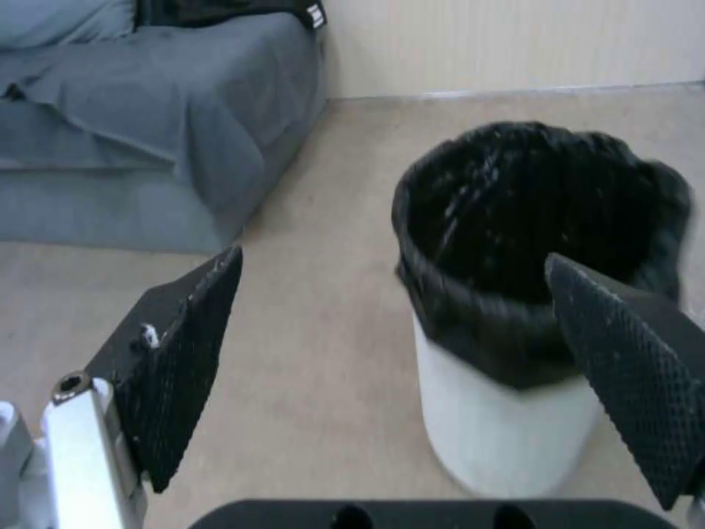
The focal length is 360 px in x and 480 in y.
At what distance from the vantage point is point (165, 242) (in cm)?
82.8

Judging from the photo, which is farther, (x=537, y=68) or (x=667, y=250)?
(x=537, y=68)

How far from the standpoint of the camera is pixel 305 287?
2.326ft

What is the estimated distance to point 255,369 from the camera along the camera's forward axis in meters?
0.59

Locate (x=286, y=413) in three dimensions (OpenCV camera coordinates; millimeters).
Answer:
(-96, 160, 534)

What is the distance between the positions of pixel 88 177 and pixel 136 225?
11.9cm

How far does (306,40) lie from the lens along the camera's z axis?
1.05 metres

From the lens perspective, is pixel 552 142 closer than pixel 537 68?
Yes

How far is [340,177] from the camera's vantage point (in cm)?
97.8

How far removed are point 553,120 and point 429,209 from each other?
0.83 meters

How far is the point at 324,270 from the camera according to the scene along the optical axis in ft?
2.43

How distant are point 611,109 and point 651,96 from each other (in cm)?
13.9

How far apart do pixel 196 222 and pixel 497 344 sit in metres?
0.68

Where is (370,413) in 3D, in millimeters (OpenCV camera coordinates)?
(27, 155, 516)

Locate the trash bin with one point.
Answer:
[514, 308]

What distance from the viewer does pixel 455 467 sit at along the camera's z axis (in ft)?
1.34

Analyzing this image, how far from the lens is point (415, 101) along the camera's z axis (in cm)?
126.1

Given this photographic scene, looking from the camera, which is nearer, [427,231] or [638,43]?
[427,231]
